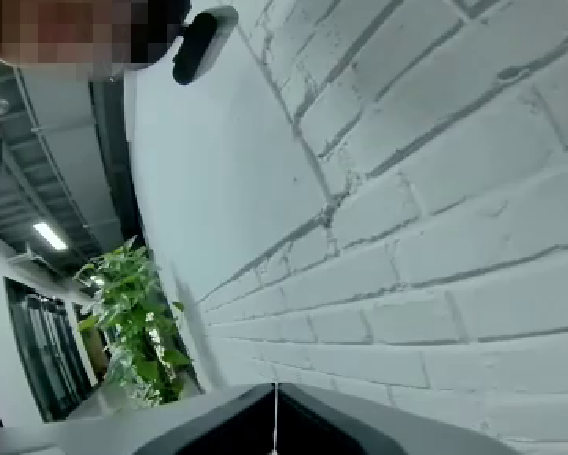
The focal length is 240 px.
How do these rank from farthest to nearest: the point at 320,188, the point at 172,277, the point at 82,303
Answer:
the point at 82,303 → the point at 172,277 → the point at 320,188

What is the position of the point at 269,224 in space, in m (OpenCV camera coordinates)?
(-0.024, -0.006, 0.413)

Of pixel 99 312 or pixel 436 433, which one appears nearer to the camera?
pixel 436 433

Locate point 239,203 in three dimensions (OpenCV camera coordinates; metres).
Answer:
(-0.089, -0.049, 0.485)

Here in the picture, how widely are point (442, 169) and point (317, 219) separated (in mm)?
168

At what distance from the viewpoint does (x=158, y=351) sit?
1.04m

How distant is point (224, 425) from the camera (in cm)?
6.2

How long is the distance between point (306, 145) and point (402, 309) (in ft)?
0.76

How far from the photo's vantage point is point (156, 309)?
1.08m

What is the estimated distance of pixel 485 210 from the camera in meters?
0.16

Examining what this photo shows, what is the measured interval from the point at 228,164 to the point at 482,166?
0.43 metres

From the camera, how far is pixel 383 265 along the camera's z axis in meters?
0.25

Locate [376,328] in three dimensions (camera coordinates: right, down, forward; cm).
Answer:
(11.6, 12.1, 26.4)

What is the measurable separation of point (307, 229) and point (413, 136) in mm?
183

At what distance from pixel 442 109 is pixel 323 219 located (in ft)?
0.60

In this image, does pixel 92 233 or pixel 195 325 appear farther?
pixel 92 233

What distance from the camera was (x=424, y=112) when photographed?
0.616 feet

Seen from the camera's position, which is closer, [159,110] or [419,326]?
[419,326]

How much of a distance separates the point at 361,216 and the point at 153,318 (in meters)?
1.22

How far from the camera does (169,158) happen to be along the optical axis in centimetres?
89.6

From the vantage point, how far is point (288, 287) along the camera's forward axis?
404mm

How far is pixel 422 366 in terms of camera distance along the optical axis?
0.703 feet

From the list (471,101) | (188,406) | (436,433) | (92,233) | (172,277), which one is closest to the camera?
(436,433)
